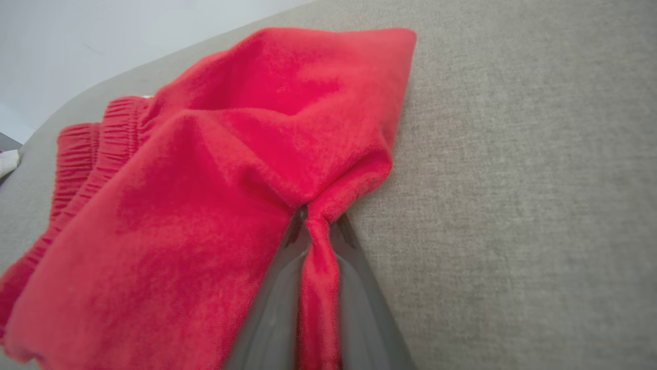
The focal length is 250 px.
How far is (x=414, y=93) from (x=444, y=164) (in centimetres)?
4.5

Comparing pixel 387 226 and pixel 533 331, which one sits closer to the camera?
pixel 533 331

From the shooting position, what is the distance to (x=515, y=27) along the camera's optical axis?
0.123 m

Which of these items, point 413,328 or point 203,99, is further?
point 203,99

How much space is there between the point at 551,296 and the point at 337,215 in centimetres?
7.0

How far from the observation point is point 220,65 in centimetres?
10.7

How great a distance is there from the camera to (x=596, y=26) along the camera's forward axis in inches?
4.16

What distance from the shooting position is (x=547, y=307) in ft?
0.231

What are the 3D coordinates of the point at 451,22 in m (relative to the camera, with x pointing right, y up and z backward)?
(0.070, 0.106, -0.142)

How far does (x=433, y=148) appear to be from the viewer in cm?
10.5

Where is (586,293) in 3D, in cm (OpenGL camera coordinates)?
(7.3, -2.6, -6.8)

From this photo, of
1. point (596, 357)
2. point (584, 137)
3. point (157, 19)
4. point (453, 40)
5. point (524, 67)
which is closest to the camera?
point (596, 357)

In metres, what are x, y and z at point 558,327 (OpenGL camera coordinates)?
(0.064, -0.035, -0.068)

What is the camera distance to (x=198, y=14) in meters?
0.430

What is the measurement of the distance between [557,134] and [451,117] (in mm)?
38

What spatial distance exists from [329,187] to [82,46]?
2.453 feet

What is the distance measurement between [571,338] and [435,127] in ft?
0.282

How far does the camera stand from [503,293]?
0.076 metres

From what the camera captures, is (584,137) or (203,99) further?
(203,99)

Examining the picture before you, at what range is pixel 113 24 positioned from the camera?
0.458 m

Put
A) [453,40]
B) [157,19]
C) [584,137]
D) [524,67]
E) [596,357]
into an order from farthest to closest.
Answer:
[157,19]
[453,40]
[524,67]
[584,137]
[596,357]

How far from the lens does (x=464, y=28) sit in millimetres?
136
